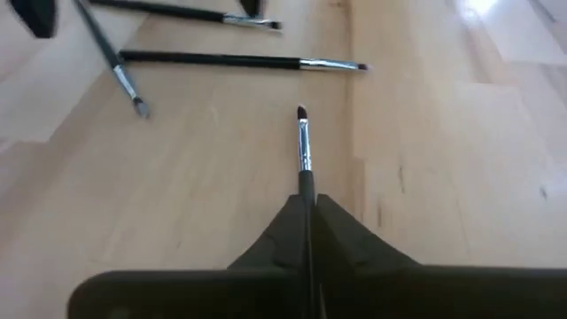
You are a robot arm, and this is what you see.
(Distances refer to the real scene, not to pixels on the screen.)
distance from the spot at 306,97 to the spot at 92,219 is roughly 126 millimetres
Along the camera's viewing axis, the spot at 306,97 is 171 millimetres out.
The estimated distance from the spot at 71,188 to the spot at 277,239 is 118 millimetres.
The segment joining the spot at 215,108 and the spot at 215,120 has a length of 9 millimetres.
